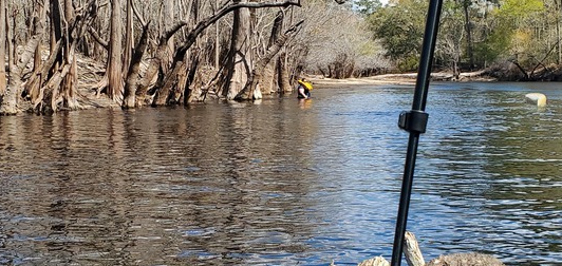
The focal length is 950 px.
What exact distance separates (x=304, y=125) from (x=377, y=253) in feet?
53.2

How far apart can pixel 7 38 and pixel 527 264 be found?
24.7m

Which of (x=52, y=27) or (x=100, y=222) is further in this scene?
(x=52, y=27)

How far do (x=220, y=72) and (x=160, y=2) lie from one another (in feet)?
13.6

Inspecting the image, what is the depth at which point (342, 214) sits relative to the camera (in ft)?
29.3

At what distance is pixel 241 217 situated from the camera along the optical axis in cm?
871

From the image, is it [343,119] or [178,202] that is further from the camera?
[343,119]

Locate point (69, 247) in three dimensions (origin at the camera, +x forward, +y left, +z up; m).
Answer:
(7.22, 1.62, -0.87)

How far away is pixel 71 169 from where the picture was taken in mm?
13044

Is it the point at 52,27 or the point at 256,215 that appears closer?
the point at 256,215

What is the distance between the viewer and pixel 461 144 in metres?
17.5

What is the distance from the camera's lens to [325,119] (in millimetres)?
25579

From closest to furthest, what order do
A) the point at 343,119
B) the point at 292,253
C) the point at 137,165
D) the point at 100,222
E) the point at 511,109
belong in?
the point at 292,253 < the point at 100,222 < the point at 137,165 < the point at 343,119 < the point at 511,109

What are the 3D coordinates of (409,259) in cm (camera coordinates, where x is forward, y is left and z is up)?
(519, -70, -69)

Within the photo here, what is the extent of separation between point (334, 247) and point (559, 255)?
5.44 ft

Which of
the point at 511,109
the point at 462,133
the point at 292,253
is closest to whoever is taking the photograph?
the point at 292,253

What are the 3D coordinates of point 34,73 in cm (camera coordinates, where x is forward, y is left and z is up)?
(2696, 703, 170)

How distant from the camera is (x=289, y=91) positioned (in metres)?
58.0

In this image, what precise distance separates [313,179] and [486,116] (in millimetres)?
15935

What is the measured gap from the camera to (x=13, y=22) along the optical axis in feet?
103

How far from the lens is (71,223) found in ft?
27.7

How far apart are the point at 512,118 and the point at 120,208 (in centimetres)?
1794

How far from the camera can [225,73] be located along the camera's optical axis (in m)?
44.5
